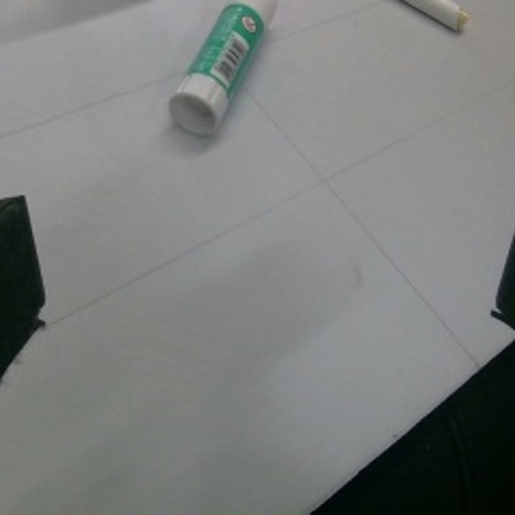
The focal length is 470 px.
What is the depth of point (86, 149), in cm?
21.5
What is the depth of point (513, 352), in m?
0.200
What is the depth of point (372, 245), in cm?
21.4
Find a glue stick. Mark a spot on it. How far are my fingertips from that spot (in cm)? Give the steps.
Where the fingertips would meet: pixel (258, 237), depth ≈ 10.8 cm
Glue stick: pixel (222, 63), depth ≈ 21.9 cm
Ahead = object depth − fingertip depth = 21.9 − 10.8 = 11.1 cm
Right of the fingertips ≈ -1.2 cm
Down from the fingertips ≈ -8.7 cm
Distance = √(ahead² + right² + down²) = √(11.1² + (-1.2)² + (-8.7)²) = 14.2 cm
